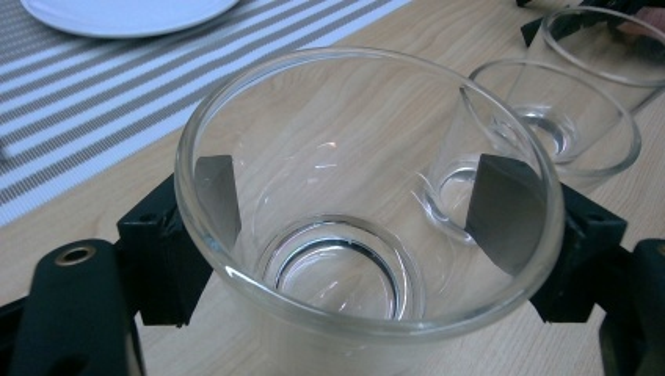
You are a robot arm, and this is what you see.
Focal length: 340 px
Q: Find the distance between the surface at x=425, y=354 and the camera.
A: about 16.8 centimeters
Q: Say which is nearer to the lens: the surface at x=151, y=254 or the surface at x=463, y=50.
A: the surface at x=151, y=254
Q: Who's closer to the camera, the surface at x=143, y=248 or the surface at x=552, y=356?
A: the surface at x=143, y=248
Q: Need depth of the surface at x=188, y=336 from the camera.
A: about 16.6 centimeters
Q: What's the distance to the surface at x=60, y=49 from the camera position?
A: about 28.2 centimeters
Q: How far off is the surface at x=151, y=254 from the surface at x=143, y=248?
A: about 0.2 centimeters
